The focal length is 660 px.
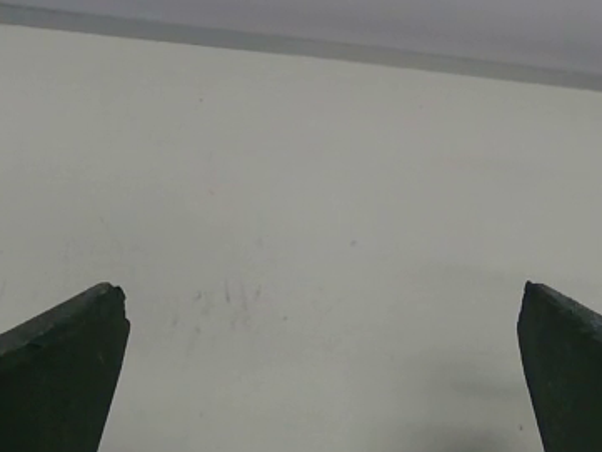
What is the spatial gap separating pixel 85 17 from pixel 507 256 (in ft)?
1.314

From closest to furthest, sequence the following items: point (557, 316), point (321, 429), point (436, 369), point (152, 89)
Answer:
1. point (557, 316)
2. point (321, 429)
3. point (436, 369)
4. point (152, 89)

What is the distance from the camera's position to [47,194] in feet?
1.546

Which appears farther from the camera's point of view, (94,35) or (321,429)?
(94,35)

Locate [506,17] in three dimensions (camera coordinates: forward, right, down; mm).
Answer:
(556, 178, -180)

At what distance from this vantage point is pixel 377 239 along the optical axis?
0.482 m

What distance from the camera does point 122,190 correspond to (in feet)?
1.572

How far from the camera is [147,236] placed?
46.4cm

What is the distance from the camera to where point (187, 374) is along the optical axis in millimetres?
419

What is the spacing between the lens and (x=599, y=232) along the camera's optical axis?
50.5 centimetres

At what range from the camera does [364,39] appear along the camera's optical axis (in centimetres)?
58.4

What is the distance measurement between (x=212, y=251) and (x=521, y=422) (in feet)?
0.781

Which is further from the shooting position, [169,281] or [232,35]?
[232,35]

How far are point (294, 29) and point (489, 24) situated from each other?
0.171 meters

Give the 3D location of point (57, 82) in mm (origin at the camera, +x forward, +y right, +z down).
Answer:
(520, -192, -113)

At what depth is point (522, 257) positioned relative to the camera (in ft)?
1.598

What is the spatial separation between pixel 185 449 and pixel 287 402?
0.068 meters

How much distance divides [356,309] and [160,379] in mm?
137

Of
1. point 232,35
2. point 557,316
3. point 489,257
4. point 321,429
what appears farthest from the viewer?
point 232,35

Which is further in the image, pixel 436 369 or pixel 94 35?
pixel 94 35

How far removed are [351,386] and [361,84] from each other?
0.258 m

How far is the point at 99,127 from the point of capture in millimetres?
504

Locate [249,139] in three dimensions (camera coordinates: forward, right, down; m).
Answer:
(0.514, -0.040, -0.068)
